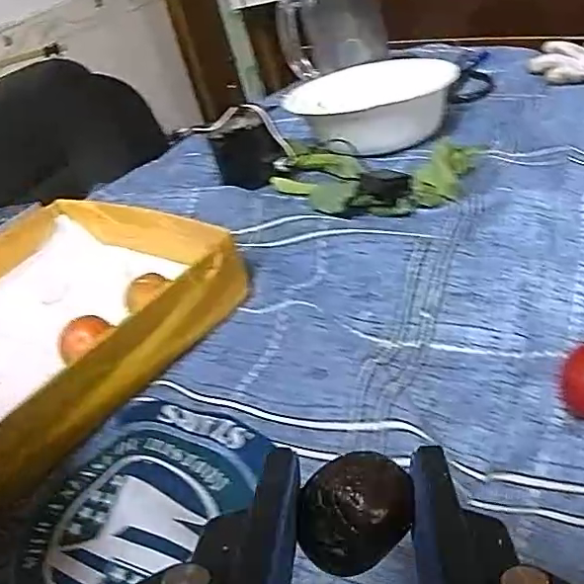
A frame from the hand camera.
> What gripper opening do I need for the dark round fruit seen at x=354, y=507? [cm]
about 2.5 cm
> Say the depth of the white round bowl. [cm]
about 44.6 cm
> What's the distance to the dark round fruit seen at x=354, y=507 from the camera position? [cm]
about 10.8 cm
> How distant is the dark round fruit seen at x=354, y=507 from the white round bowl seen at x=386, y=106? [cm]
about 39.1 cm
